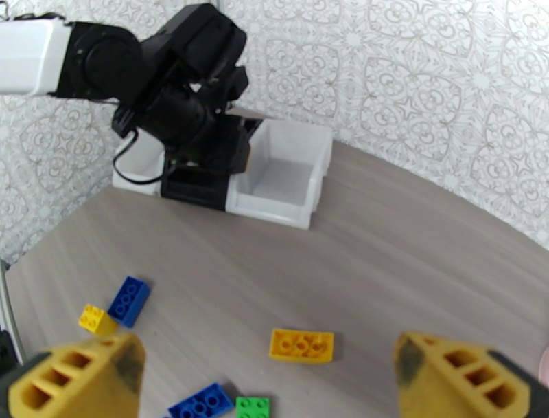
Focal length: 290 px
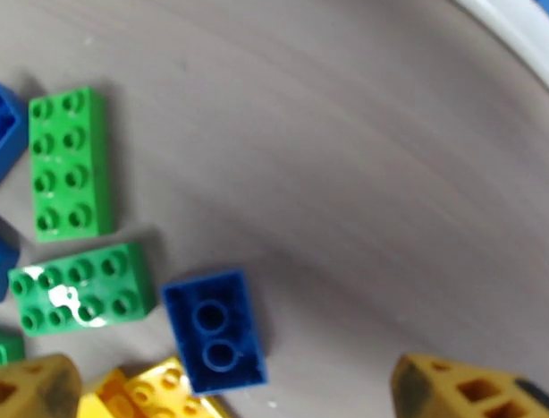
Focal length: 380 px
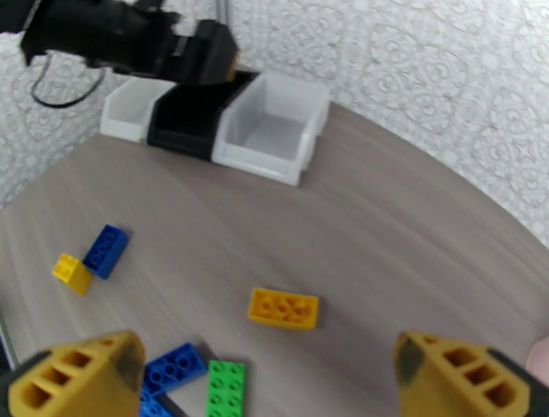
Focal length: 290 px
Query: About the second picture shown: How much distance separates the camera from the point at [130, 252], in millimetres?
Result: 141 mm.
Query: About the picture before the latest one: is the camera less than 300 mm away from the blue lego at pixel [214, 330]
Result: Yes.
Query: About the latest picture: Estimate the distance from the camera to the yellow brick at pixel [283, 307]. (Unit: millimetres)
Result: 271 mm.
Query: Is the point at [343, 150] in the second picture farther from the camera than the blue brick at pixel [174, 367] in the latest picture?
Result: No.
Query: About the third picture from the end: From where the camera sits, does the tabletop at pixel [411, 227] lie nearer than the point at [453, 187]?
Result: Yes.
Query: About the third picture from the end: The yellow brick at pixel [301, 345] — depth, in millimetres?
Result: 280 mm.
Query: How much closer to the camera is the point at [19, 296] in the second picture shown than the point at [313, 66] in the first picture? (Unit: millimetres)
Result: 406 mm.
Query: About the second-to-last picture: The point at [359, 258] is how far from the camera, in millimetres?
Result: 161 mm.
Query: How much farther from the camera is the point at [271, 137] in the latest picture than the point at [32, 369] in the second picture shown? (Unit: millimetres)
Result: 385 mm.
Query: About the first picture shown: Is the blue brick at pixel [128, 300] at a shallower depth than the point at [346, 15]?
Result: Yes.
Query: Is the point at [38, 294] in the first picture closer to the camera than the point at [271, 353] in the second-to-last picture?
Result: No.
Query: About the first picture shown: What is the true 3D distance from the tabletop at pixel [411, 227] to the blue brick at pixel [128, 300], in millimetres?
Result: 417 mm.
